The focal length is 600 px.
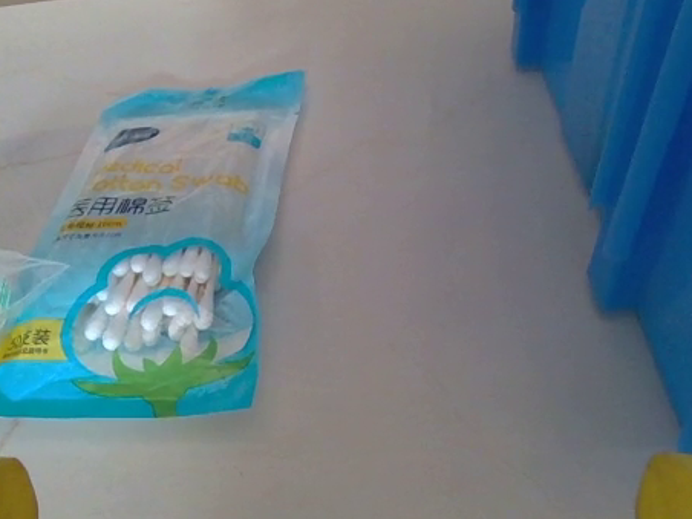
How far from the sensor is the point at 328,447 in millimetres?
164

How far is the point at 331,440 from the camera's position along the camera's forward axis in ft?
0.543

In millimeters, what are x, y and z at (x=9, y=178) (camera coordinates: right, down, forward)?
(-147, -36, 257)

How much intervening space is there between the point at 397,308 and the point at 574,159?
94mm

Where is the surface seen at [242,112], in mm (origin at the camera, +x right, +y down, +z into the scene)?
(-45, -64, 261)

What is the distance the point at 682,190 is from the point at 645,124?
1.8cm

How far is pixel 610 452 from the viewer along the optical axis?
0.157 m

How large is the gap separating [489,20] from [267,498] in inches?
10.10

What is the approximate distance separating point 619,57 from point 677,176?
51mm

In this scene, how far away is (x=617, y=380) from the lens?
0.559 ft

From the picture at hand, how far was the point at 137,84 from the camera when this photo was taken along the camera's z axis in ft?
0.980

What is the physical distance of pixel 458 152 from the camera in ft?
0.793

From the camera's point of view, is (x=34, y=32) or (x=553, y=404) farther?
(x=34, y=32)

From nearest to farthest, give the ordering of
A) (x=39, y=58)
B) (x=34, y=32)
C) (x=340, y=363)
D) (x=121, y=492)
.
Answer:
(x=121, y=492) < (x=340, y=363) < (x=39, y=58) < (x=34, y=32)

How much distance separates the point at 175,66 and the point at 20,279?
0.159 metres

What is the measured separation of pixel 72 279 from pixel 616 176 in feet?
0.540

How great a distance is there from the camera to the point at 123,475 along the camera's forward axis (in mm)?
163

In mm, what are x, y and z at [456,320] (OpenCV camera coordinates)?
(34, 19, 188)

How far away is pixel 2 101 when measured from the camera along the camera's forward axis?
0.301 metres

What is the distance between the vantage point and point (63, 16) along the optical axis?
1.187 ft

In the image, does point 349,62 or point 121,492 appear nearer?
point 121,492

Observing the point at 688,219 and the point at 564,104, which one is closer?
the point at 688,219

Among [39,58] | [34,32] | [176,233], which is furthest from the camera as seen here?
[34,32]
